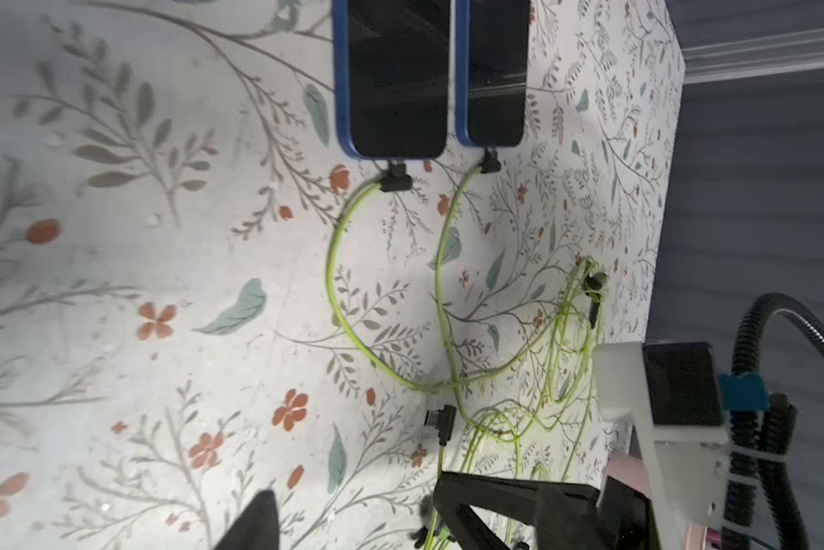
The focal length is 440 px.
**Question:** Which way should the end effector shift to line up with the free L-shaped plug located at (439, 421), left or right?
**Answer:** right

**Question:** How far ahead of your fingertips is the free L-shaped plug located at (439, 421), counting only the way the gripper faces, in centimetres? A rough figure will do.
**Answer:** 13

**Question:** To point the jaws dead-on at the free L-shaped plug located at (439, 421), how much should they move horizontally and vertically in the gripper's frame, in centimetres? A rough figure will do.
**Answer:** 2 to the right, then 11 down

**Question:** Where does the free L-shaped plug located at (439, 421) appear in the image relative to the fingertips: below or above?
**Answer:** above

